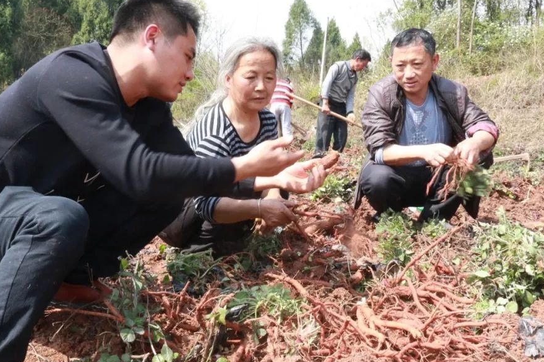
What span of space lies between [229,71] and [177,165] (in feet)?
4.59

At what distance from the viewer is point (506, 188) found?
4844 millimetres

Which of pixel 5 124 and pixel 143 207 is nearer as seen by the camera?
pixel 5 124

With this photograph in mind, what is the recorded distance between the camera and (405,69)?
322 cm

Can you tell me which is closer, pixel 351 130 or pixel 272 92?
pixel 272 92

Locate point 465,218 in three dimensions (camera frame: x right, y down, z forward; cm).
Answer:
(132, 26, 349)

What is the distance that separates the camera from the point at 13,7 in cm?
2247

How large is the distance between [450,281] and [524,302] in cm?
35

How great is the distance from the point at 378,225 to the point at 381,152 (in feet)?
1.51

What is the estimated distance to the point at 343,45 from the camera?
3747 cm

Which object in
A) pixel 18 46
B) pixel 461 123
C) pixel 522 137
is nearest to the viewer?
pixel 461 123

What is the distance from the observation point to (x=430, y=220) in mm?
3256

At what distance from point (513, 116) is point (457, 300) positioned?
10957 mm

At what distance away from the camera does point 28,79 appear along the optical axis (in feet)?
5.64

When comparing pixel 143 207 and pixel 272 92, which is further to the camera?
pixel 272 92

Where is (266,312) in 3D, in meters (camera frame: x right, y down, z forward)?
(-0.02, 0.51, 2.00)

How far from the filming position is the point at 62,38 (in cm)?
2683

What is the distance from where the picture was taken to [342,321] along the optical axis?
2014mm

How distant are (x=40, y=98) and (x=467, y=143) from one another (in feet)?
7.46

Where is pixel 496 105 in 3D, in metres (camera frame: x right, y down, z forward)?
(5.56, -1.86, 12.78)

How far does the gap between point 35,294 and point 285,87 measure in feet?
21.6

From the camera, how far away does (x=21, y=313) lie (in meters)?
1.49

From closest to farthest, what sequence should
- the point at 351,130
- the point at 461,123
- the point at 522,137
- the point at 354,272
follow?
the point at 354,272 < the point at 461,123 < the point at 522,137 < the point at 351,130
